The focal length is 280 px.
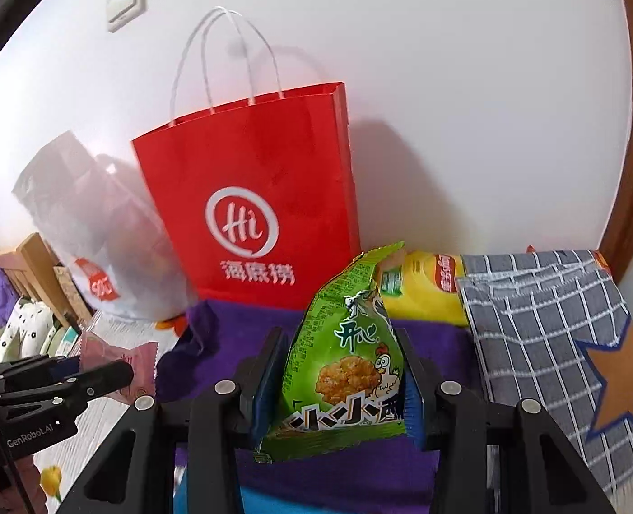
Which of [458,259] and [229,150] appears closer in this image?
[229,150]

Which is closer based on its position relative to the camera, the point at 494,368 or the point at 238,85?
the point at 494,368

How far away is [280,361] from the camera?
3.94 inches

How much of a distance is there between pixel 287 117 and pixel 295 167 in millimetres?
44

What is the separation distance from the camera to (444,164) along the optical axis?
31.9cm

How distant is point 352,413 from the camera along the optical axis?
0.08 m

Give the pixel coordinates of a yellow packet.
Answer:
[423,286]

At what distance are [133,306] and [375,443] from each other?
14.76 inches

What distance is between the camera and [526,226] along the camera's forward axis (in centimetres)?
33.8

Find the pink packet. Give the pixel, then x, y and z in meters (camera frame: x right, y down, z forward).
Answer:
(121,353), at (-0.143, 0.068, 0.156)

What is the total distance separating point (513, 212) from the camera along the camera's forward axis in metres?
0.33

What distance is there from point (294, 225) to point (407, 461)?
0.827ft

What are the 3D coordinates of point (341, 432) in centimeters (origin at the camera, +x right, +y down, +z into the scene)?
(0.8, 6.3, 8.5)

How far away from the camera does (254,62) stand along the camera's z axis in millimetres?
282

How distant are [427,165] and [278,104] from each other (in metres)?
0.22

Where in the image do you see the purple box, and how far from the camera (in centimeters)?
[224, 331], 35.9 centimeters

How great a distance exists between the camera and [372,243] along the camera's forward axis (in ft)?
1.33

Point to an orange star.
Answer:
[623,378]

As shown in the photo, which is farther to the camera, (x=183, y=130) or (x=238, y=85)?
(x=238, y=85)

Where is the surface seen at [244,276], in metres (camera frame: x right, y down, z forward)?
(-0.088, 0.024, 0.329)

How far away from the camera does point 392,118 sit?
30.0 cm
